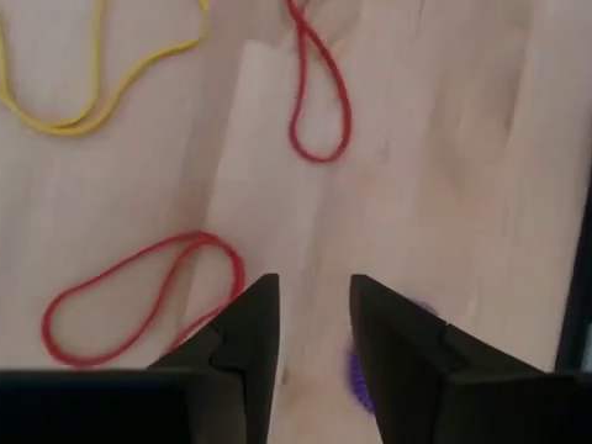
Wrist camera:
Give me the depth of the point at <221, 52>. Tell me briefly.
Looks like 15.8 cm.
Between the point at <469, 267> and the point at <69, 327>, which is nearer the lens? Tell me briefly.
The point at <69, 327>, by the look of it.
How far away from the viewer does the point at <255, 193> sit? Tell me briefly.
That's 16.4 cm.
